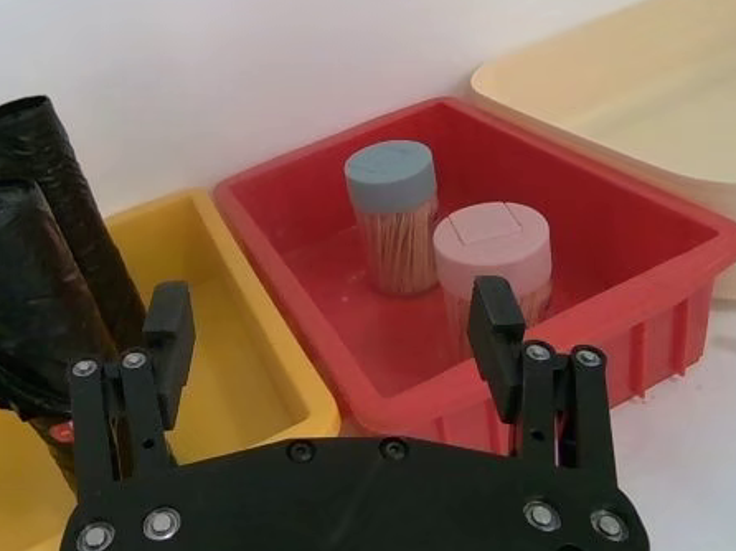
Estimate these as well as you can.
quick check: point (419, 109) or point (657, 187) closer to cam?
point (657, 187)
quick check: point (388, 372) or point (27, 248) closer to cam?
point (27, 248)
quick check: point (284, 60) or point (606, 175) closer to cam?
point (606, 175)
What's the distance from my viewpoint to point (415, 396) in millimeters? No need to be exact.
approx. 247 mm
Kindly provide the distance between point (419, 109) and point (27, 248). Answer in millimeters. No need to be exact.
approx. 318 mm
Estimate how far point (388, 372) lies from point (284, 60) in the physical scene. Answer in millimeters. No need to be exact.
approx. 207 mm
